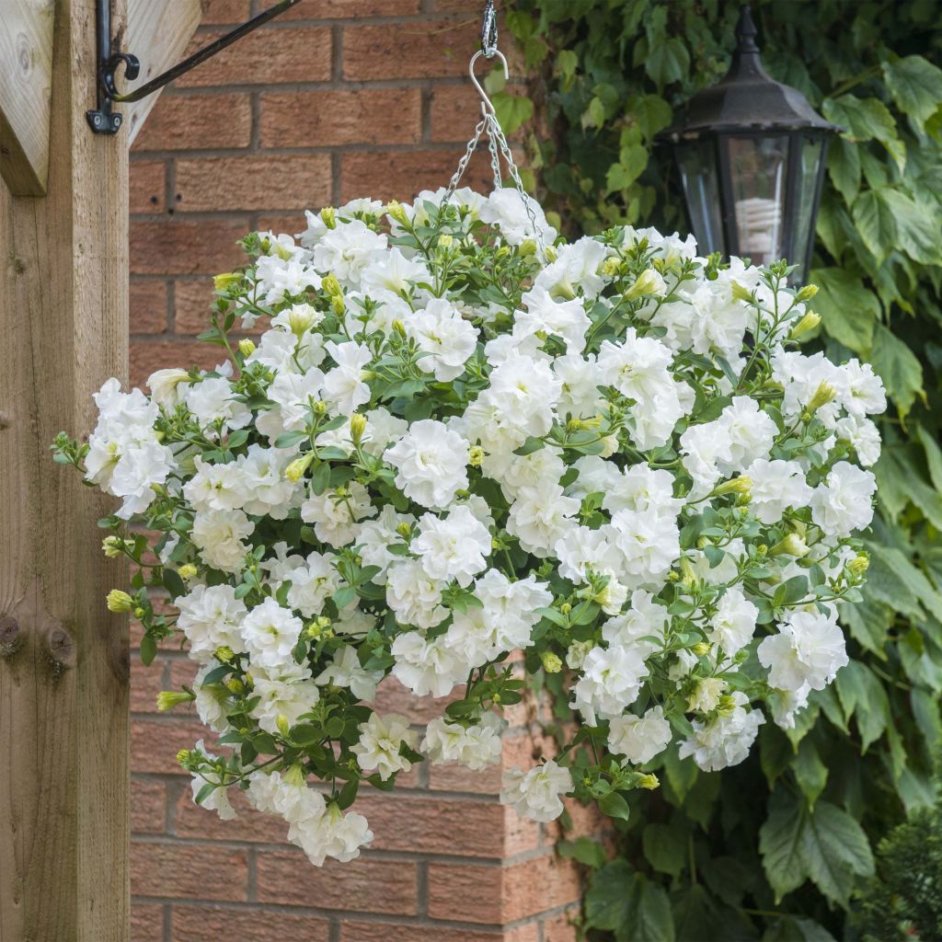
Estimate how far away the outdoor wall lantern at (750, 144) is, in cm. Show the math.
Endpoints: (750, 13), (699, 250)
Actual size ≈ 30.3 cm
Apparent size = √((750 − 699)² + (250 − 13)²) = 242 px
Focal length ≈ 3490 px
Distance = focal length × actual size / apparent size = 3490 × 30.3 / 242 = 437.0 cm
